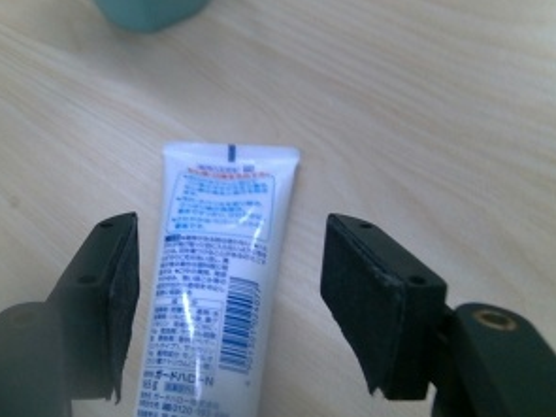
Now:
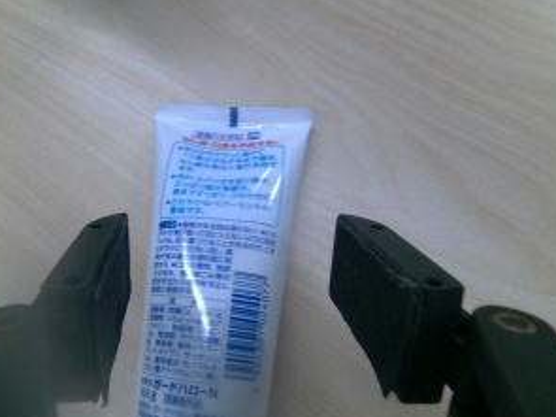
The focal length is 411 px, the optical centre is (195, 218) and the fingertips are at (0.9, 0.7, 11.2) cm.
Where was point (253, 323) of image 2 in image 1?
[246, 322]
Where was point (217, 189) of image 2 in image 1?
[216, 210]
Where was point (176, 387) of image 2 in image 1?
[175, 376]
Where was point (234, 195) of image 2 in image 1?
[231, 215]
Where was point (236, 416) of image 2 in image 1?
[229, 403]
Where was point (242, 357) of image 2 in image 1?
[235, 351]
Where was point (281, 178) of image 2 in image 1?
[272, 202]
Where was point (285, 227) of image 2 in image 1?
[275, 243]
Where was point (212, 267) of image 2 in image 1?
[210, 272]
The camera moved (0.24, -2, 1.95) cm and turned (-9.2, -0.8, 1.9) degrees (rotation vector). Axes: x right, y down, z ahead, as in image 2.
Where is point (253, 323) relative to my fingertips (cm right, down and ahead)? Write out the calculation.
In image 1: (246, 322)
Lens distortion: small
Corrected for the turn = (246, 322) rotated by (9.2, 0.8, -1.9) degrees = (253, 252)
Parallax in y = 252 − 323 = -71 px
Pixels from centre = 252 − 218 = 34 px
Depth = (focal length × move down − pixels from centre × move ahead) ÷ parallax = (411 × (-2) − 34 × 1.95) ÷ (-71) = (-822 − 66.3) ÷ (-71) = -888.3 ÷ (-71) = 12.5 cm
Right of the camera = (x − centre x) × depth ÷ focal length = (253 − 195) × 12.5 ÷ 411 = 1.8 cm
Down from the camera = (y − centre y) × depth ÷ focal length = (323 − 218) × 12.5 ÷ 411 = 3.2 cm
From the fingertips = (right, down, depth) − fingertips = (1.8, 3.2, 12.5) − (0.9, 0.7, 11.2) = (0.9, 2.5, 1.3) cm
Between the fingers? no
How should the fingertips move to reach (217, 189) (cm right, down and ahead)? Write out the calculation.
In image 1: (216, 210)
Lens distortion: small
Corrected for the turn = (216, 210) rotated by (9.2, 0.8, -1.9) degrees = (221, 142)
Parallax in y = 142 − 189 = -47 px
Pixels from centre = 142 − 218 = -76 px
Depth = (focal length × move down − pixels from centre × move ahead) ÷ parallax = (411 × (-2) − (-76) × 1.95) ÷ (-47) = (-822 − (-148.2)) ÷ (-47) = -673.8 ÷ (-47) = 14.3 cm
Right of the camera = (x − centre x) × depth ÷ focal length = (217 − 195) × 14.3 ÷ 411 = 0.8 cm
Down from the camera = (y − centre y) × depth ÷ focal length = (189 − 218) × 14.3 ÷ 411 = -1.0 cm
From the fingertips = (right, down, depth) − fingertips = (0.8, -1.0, 14.3) − (0.9, 0.7, 11.2) = (-0.1, -1.7, 3.1) cm
Between the fingers? no
